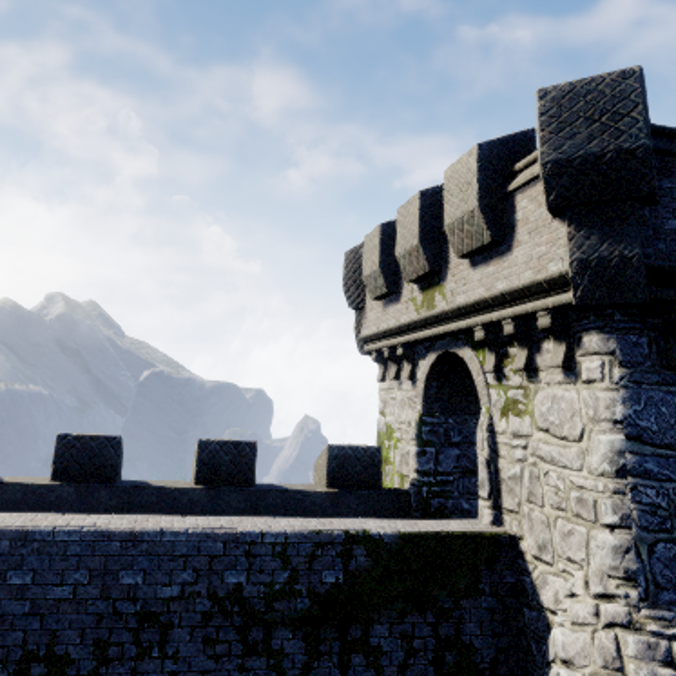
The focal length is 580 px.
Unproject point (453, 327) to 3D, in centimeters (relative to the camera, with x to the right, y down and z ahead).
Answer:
(230, -32, 1201)

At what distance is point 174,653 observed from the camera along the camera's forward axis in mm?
8877

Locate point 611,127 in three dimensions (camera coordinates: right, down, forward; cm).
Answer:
(369, -289, 777)

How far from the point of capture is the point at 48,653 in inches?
332

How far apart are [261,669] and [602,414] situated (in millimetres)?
6087

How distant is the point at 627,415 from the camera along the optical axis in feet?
27.3

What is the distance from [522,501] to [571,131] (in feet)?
19.6

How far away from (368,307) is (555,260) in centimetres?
872

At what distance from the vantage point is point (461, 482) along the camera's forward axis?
1439 centimetres

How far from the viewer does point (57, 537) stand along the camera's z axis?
28.1ft

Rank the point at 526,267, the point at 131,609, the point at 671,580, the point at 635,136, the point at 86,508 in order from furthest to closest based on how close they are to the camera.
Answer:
the point at 86,508, the point at 526,267, the point at 131,609, the point at 671,580, the point at 635,136

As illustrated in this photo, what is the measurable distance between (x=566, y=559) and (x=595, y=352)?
3044 millimetres

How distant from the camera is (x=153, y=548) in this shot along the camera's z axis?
29.2ft

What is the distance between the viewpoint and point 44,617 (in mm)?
8449

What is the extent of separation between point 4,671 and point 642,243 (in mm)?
10318

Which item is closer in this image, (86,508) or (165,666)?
(165,666)

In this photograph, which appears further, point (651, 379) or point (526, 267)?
point (526, 267)

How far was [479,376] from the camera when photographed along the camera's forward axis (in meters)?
11.7

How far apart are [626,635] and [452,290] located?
6.16 m

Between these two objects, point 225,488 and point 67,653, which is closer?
point 67,653

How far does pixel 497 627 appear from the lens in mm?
10236

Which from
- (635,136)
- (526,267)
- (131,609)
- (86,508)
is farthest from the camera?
(86,508)

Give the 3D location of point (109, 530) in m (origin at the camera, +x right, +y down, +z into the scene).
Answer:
(-3.36, 2.71, 8.76)
